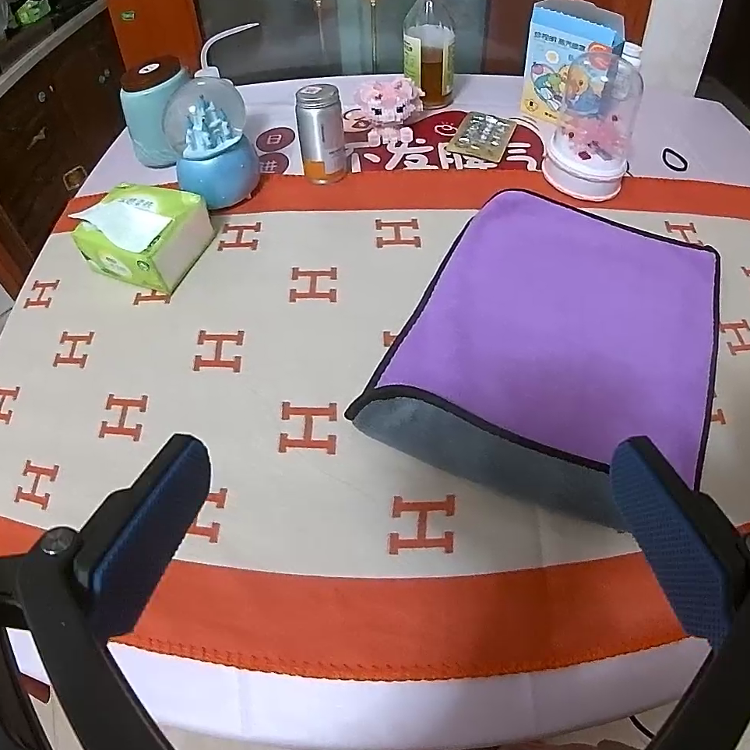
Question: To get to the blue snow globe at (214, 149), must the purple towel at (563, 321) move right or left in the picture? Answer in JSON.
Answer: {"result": "left"}

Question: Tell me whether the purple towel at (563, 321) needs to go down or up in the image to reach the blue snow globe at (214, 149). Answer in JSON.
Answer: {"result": "up"}

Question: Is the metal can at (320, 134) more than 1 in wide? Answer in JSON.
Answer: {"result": true}

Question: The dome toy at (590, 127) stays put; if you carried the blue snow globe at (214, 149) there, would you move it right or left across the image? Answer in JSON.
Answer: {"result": "right"}

